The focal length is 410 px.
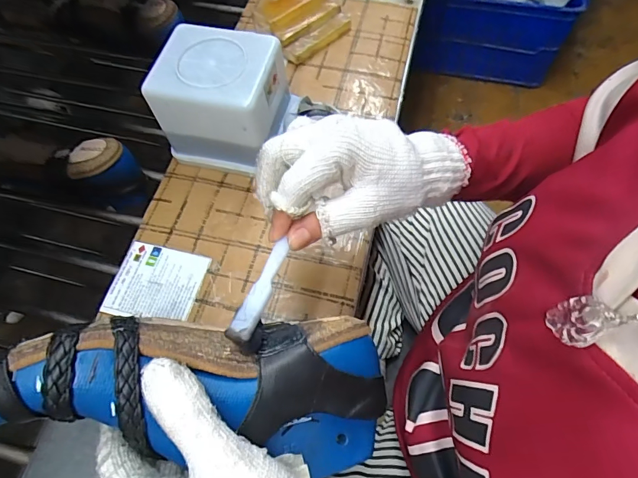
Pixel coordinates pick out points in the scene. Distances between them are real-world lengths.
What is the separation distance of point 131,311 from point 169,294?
37 millimetres

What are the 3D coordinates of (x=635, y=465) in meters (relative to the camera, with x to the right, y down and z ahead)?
(0.101, 0.072, 0.128)

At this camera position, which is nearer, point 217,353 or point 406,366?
point 217,353

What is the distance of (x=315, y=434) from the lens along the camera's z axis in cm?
23.7

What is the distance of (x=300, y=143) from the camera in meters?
0.27

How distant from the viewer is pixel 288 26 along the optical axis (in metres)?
0.51

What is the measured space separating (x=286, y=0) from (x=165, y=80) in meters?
0.23

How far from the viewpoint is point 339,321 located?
250 millimetres

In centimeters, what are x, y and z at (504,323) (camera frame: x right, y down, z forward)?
(9.5, 4.3, 20.7)

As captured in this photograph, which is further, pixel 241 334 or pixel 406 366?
pixel 406 366

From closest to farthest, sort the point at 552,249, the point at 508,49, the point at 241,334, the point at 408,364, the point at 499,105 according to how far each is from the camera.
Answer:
the point at 552,249 < the point at 241,334 < the point at 408,364 < the point at 508,49 < the point at 499,105

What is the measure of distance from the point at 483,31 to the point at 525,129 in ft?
4.11

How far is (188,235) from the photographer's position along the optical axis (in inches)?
16.48

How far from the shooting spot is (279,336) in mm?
240

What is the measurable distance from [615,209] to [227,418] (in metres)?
0.21

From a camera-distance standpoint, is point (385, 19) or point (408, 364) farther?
point (385, 19)

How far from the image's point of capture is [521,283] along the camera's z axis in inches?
8.08

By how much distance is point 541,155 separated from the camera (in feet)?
1.04

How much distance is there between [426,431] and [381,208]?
7.53 inches

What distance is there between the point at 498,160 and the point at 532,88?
1545 millimetres

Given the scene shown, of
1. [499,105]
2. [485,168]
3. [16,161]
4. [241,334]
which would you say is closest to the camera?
[241,334]

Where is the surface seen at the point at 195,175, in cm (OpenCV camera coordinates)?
(-13.5, -7.0, 45.3)

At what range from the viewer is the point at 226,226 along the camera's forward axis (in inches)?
16.50
